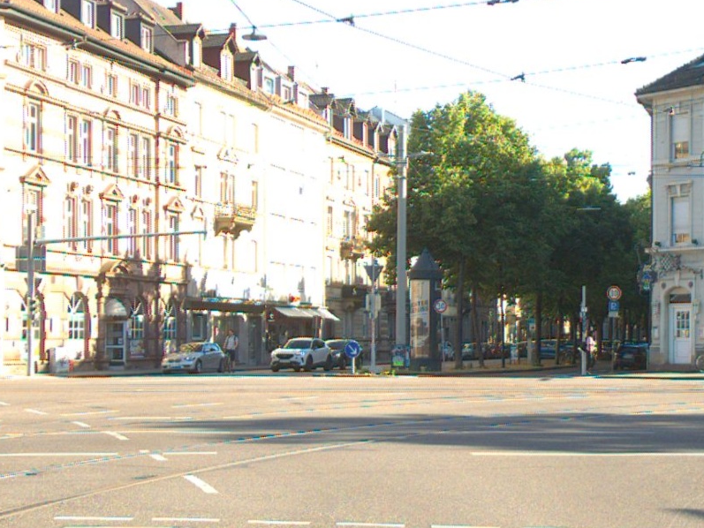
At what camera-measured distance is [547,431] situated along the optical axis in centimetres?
1992

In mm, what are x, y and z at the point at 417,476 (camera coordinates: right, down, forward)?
(646, 2006, 14047)

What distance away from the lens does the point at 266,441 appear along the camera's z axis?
18013 mm

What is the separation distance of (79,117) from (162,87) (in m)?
8.84

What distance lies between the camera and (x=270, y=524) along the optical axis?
1060 cm

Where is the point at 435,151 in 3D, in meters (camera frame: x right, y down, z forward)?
(3.98, -5.15, 68.54)

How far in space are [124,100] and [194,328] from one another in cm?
1303

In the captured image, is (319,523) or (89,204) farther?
(89,204)

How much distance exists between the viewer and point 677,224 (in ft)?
193

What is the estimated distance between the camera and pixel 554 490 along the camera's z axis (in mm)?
13004

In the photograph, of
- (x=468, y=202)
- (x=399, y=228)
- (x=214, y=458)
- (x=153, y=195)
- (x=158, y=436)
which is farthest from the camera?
(x=153, y=195)

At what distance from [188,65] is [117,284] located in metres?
14.0

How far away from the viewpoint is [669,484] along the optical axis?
13.7 m

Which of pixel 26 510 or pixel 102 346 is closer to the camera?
pixel 26 510

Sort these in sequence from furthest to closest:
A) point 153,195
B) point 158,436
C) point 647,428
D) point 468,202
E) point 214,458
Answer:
1. point 153,195
2. point 468,202
3. point 647,428
4. point 158,436
5. point 214,458

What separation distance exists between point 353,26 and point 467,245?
48963mm

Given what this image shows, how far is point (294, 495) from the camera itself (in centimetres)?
1243

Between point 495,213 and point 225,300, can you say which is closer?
point 495,213

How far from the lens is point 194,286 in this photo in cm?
7762

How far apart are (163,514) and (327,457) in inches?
193

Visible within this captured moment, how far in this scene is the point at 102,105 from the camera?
68.8 metres

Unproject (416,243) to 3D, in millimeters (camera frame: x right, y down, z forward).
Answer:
(3173, -953, 70047)

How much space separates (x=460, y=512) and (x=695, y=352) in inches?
1894
